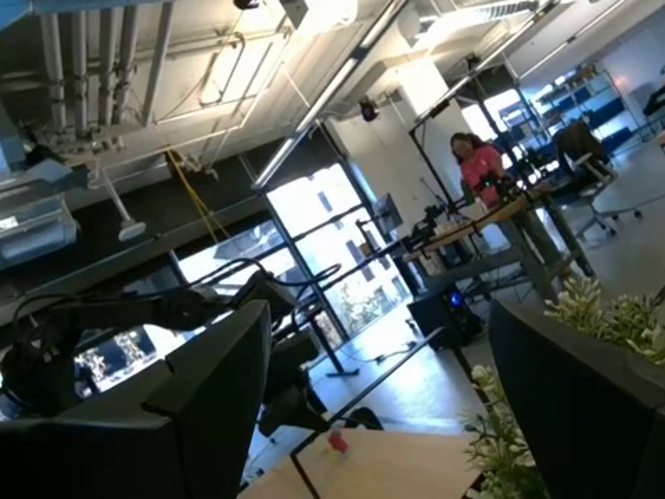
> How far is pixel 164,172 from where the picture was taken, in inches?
about 159.4 inches
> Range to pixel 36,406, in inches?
about 24.4 inches
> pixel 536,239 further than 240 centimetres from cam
yep
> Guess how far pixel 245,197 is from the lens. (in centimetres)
about 437.4 centimetres
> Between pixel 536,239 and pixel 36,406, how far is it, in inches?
about 118.3 inches
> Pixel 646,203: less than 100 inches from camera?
nope
